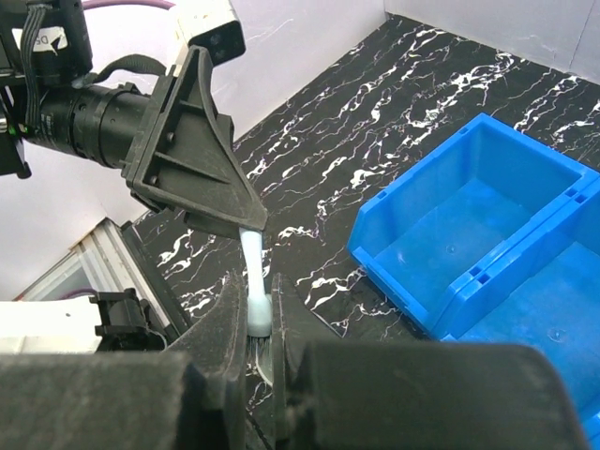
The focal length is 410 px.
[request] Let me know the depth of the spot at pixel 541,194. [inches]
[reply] 20.7 in.
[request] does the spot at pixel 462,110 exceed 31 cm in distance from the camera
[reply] Yes.
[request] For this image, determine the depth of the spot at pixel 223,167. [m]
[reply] 0.251 m.
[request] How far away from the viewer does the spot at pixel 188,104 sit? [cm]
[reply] 24.9 cm.
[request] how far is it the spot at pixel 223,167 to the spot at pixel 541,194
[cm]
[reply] 44.2 cm.
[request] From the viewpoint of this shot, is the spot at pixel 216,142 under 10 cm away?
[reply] No.
